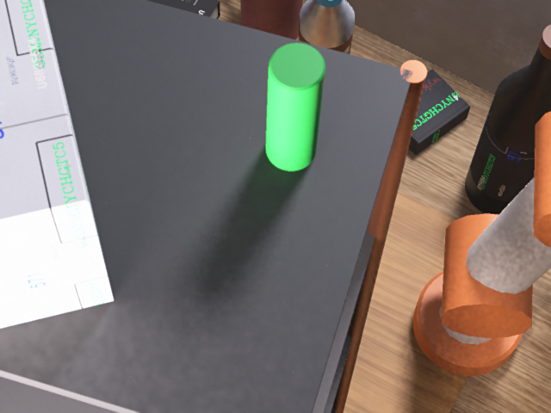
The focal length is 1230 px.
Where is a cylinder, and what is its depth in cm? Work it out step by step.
Location: (294, 105)
Edges: (268, 106), (320, 108)
Span in the image = √((320 - 268)² + (108 - 106)²) = 52 px
Actual span ≈ 2.3 cm
Distance from the camera = focal length × actual span / span in the image = 1230 × 2.3 / 52 = 54.4 cm
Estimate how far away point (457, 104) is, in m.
1.41
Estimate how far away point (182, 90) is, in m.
0.59
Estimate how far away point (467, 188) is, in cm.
138.6
